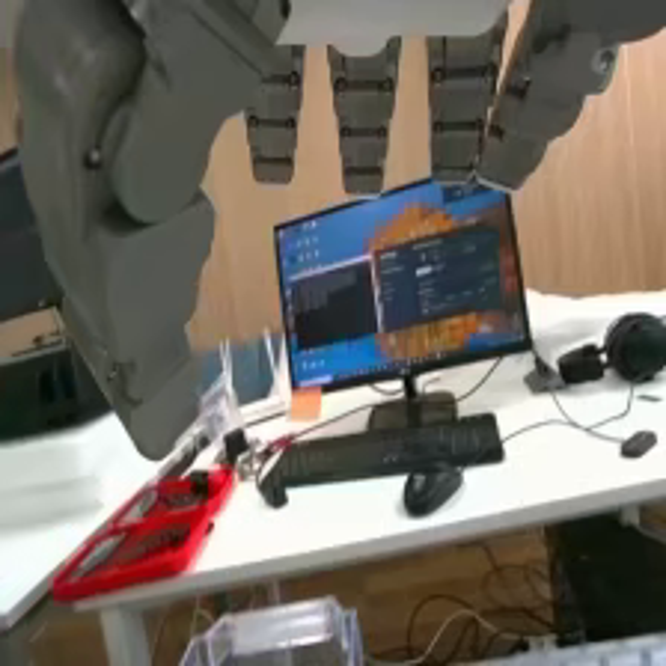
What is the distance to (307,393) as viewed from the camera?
958mm

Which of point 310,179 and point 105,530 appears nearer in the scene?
point 105,530

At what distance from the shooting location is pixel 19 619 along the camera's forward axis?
24.85 inches

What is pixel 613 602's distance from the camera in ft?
2.359

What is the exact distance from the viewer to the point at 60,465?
34.44 inches

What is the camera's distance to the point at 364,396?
3.829 feet

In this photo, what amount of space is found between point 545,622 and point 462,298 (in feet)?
3.285

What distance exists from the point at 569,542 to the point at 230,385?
909mm

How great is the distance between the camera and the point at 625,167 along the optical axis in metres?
2.273

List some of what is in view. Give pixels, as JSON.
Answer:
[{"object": "clear plastic container", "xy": [280, 631]}]

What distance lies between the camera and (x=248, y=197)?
8.835ft

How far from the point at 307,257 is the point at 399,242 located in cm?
22.0

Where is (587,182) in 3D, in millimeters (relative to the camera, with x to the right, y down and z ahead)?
(1406, -631, 2274)

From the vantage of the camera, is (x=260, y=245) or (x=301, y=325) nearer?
(x=301, y=325)

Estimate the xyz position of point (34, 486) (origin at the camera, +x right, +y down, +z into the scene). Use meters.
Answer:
(-0.670, 0.257, 0.892)

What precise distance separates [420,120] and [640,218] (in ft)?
4.368

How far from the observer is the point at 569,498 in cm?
53.8

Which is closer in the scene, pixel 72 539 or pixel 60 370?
pixel 72 539
